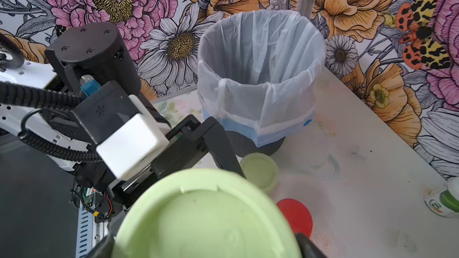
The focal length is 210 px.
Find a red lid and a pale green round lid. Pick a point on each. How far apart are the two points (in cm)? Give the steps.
Red lid: pixel (298, 215), depth ≈ 35.3 cm
Pale green round lid: pixel (205, 244), depth ≈ 8.8 cm
Offset in the image plane ≈ 18.8 cm
Depth offset = 35.3 - 8.8 = 26.5 cm
Distance = √(offset in the image plane² + depth offset²) = √(18.8² + 26.5²) = 32.5 cm
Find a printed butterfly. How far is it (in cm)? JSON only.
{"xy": [425, 52], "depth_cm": 44.0}
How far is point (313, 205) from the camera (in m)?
0.477
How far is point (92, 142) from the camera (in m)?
0.119
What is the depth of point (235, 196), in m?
0.085
